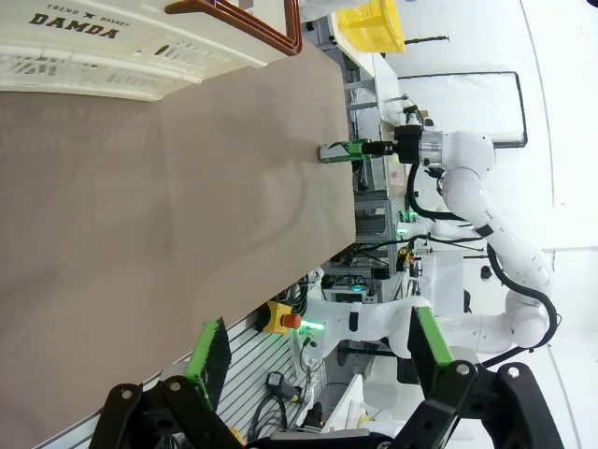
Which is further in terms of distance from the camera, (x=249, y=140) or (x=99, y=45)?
(x=249, y=140)

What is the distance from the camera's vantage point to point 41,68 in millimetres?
195

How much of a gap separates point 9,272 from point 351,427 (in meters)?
1.24

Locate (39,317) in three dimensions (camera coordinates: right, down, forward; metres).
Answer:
(-0.250, 0.084, 0.247)

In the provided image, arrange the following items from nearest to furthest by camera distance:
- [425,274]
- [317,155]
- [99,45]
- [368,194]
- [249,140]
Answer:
[99,45] < [249,140] < [317,155] < [425,274] < [368,194]

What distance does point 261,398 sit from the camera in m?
0.82

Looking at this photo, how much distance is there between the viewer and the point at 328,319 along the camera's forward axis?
970 millimetres

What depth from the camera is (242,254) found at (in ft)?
1.83

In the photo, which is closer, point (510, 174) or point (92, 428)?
point (92, 428)

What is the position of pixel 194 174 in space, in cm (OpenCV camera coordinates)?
(-14.9, -7.8, 45.6)

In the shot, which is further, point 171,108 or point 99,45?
point 171,108

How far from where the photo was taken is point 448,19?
3458 millimetres

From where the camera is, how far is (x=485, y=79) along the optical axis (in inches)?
133.68

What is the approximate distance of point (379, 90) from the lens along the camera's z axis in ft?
7.91

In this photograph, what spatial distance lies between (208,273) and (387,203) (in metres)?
2.16

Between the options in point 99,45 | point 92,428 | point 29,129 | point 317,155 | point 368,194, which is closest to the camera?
point 99,45

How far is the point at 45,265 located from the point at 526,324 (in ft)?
2.96

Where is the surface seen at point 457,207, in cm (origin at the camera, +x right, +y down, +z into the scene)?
(34.1, -5.0, 68.6)

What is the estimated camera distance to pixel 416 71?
377.0 cm

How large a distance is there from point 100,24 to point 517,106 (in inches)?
171.45

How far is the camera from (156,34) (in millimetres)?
206

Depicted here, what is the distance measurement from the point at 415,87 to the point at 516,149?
146.2cm

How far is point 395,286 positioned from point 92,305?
103.97 inches
